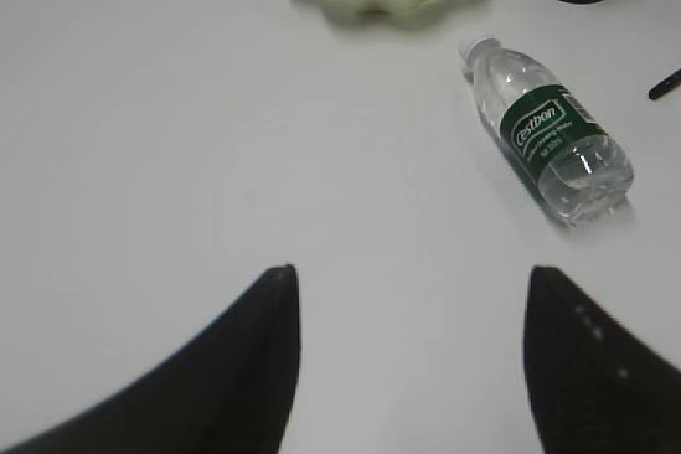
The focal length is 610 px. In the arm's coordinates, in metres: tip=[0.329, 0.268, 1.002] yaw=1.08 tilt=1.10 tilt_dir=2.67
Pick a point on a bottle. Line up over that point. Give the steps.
Bottle: at (579, 171)
Going straight down, the gripper lands: below the image
Error right in the image ≈ 0.107 m
Error up in the image ≈ 0.195 m
Image right, in the arm's axes = (cos(yaw), sin(yaw)) = (cos(1.08), sin(1.08)) = (0.471, 0.882)
Image up, in the arm's axes = (-sin(yaw), cos(yaw)) = (-0.882, 0.471)
Move = error right × image right + error up × image up = 0.107 × (0.471, 0.882) + 0.195 × (-0.882, 0.471) = (-0.122, 0.186) m
New position = tip + move = (0.329, 0.268) + (-0.122, 0.186) = (0.207, 0.454) m
Length of the move = √((-0.122)² + 0.186²) = 0.222 m
Lined up to begin with (within 0.02 m)? 0.222 ≥ 0.02, so no
